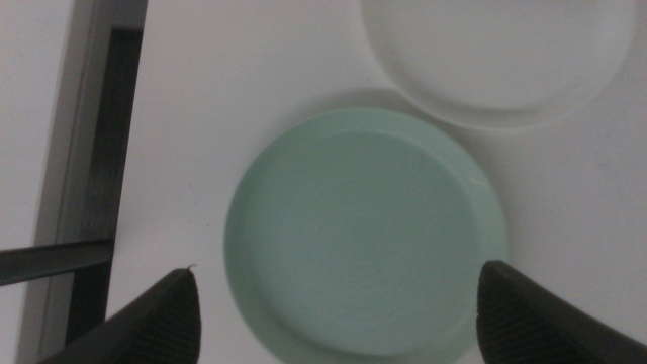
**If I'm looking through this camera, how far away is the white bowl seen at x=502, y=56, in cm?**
32.6

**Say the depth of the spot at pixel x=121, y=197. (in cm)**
32.3

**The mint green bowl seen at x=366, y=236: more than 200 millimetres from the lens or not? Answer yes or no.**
yes

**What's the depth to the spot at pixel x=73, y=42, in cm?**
34.5

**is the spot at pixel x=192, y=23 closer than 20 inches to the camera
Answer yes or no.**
yes

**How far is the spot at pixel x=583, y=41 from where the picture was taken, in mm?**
324

